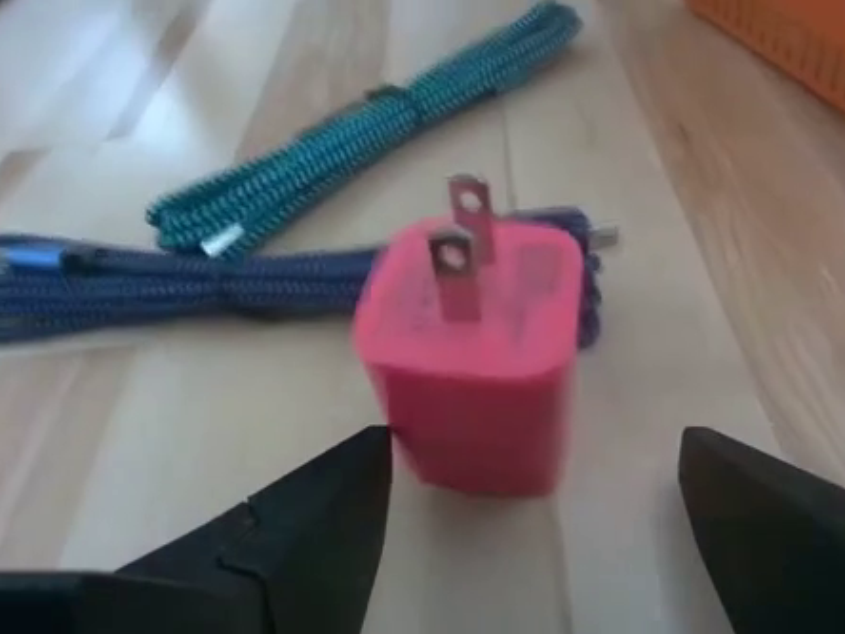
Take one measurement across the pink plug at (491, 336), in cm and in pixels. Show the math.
Real span ≈ 3.4 cm
Edge pixels: (357, 323), (576, 345)
Span in pixels = sqrt((576 - 357)^2 + (345 - 323)^2) = 220 px
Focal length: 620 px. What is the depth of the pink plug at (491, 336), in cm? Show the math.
Distance from the camera = focal length * real span / span in pixels = 620 * 3.4 / 220 = 9.6 cm
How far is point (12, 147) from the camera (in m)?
0.222
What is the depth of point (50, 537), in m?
0.118
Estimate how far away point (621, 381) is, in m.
0.131
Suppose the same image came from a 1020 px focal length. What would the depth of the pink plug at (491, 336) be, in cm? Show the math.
Distance from the camera = focal length * real span / span in pixels = 1020 * 3.4 / 220 = 15.8 cm
